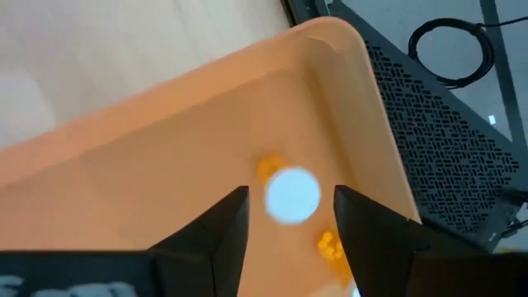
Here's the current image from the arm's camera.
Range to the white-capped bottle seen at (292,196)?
Around 5.0 inches.
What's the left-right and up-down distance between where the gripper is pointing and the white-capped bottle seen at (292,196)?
0.1 inches right, 0.4 inches down.
